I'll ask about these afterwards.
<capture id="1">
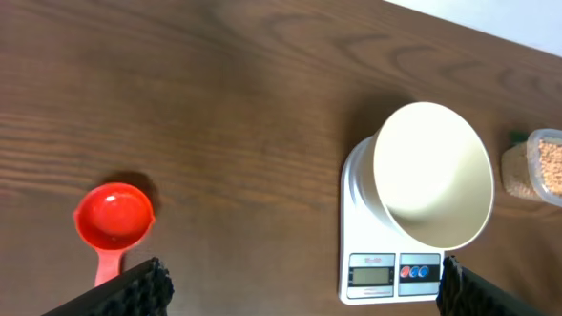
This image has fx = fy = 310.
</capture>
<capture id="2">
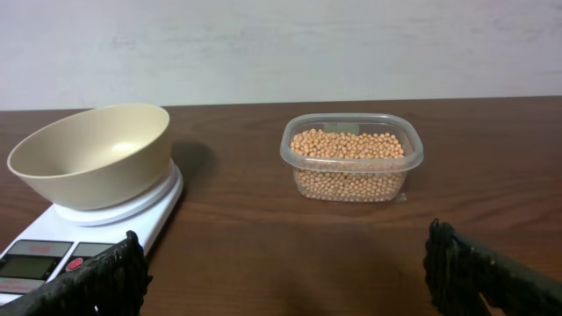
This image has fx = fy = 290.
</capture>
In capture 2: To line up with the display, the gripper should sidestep left.
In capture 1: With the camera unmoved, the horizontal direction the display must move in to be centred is left.
